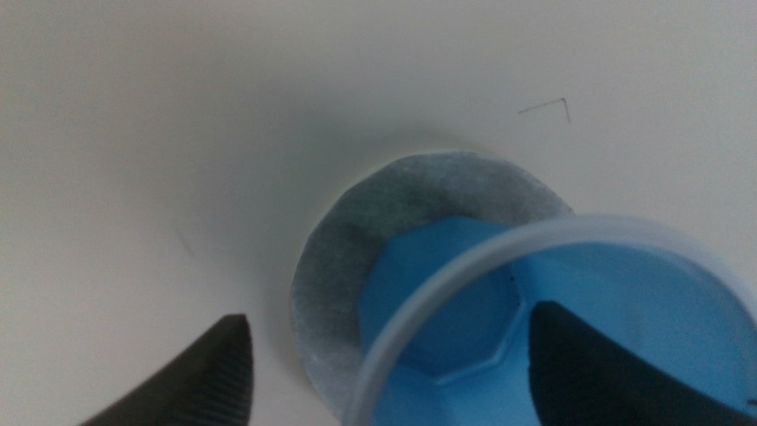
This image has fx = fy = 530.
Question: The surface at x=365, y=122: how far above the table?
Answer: Its height is 0.000 m.

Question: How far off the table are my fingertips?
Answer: The drop is 0.034 m.

